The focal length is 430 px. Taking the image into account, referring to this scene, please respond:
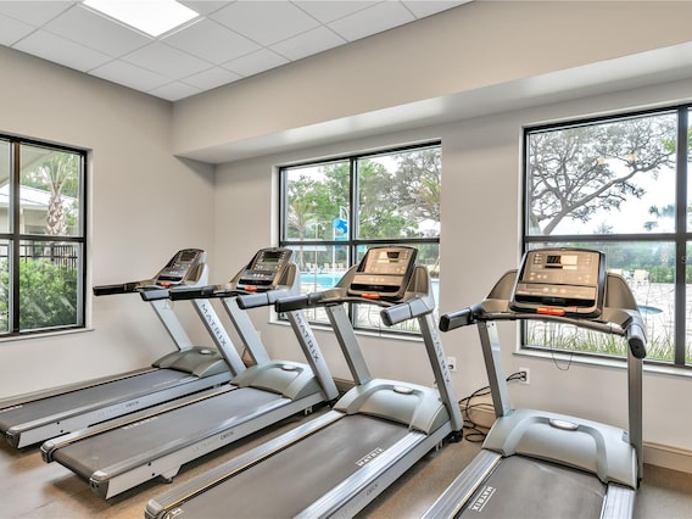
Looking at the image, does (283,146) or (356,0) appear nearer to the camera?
(356,0)

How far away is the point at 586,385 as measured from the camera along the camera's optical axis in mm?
3323

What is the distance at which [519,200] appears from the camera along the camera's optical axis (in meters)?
3.61

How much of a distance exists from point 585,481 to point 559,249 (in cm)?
134

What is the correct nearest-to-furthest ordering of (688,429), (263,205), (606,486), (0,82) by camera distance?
(606,486)
(688,429)
(0,82)
(263,205)

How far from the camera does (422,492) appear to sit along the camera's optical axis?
2681 millimetres

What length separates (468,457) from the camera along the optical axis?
3134 millimetres

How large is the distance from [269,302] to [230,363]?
125 centimetres

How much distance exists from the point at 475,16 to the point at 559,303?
2168mm

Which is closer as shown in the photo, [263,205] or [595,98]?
[595,98]

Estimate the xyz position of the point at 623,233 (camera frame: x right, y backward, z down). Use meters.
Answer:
(2.11, -3.33, -0.20)

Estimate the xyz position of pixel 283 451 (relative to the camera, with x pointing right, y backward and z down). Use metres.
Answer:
(-0.42, -2.83, 1.27)

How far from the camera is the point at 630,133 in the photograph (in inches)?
132

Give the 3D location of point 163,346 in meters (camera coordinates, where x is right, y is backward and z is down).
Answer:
(-2.26, -5.26, 1.08)

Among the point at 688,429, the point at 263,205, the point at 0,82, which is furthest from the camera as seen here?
the point at 263,205

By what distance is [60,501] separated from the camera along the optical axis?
8.23ft

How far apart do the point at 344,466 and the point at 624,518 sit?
4.76ft

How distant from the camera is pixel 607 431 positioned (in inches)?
110

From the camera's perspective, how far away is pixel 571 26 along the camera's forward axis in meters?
2.84

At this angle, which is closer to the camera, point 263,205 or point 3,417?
point 3,417

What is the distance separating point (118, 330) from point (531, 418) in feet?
14.0

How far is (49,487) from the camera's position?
2640 mm

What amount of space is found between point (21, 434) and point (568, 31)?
4706 mm
